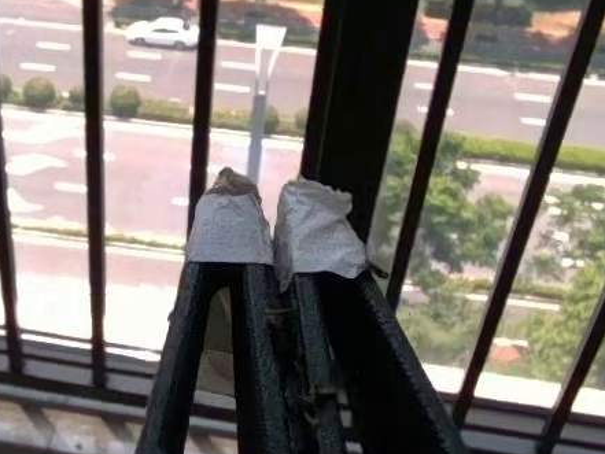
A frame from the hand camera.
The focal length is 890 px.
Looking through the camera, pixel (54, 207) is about 1.144 metres away.
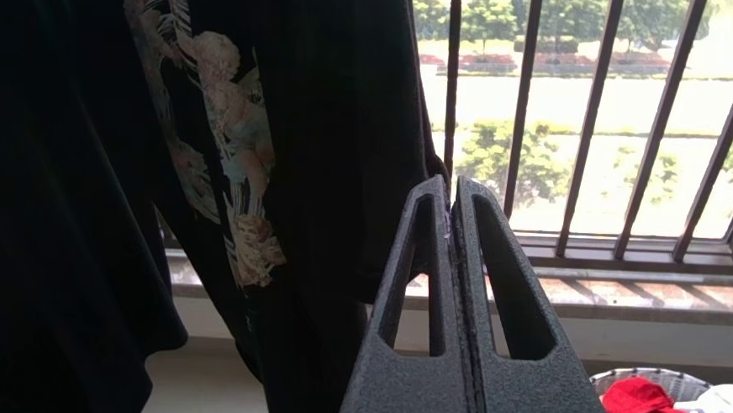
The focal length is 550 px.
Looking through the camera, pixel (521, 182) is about 1.121 metres away.
